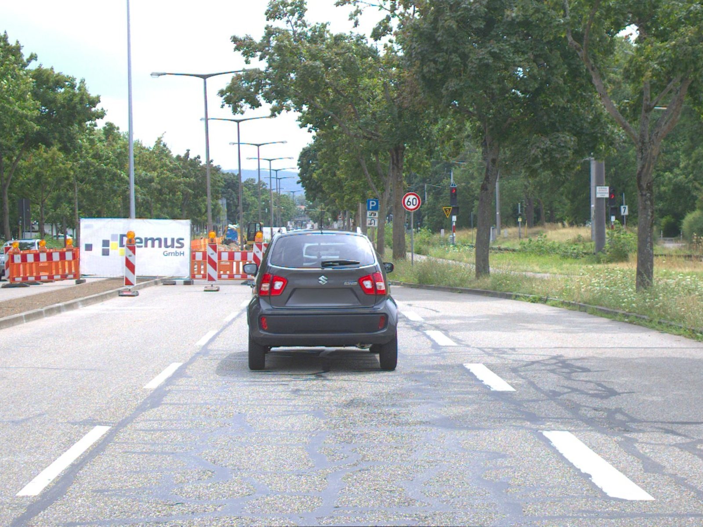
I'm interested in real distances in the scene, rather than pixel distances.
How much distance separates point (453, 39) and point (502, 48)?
50.5 inches

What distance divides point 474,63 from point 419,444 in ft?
92.3

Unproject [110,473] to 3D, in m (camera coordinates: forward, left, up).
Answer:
(9.55, 1.53, -1.32)

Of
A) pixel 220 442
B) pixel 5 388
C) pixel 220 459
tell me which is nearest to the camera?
pixel 220 459

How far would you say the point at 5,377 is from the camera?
15948 millimetres

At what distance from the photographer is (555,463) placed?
33.5 ft

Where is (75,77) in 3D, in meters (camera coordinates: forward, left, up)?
(68.32, 12.51, 8.39)

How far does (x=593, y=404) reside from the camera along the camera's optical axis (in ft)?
45.1

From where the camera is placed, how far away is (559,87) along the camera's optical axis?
3900 centimetres

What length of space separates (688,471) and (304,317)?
249 inches

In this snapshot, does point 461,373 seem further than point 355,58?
No

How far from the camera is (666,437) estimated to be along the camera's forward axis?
11.5 meters

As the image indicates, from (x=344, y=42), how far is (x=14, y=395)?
3945 cm

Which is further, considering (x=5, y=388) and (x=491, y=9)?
(x=491, y=9)

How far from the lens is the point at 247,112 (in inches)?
2047

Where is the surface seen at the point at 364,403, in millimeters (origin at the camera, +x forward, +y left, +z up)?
(13566, -119, -1252)

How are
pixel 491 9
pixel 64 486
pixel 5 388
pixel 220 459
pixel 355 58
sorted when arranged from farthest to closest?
pixel 355 58
pixel 491 9
pixel 5 388
pixel 220 459
pixel 64 486

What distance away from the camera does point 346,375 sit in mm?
16390

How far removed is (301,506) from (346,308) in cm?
719

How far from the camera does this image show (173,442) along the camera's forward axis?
35.9 feet

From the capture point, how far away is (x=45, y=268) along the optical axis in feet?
153

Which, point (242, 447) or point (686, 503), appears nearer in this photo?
point (686, 503)

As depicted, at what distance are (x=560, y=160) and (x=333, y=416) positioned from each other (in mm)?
26315
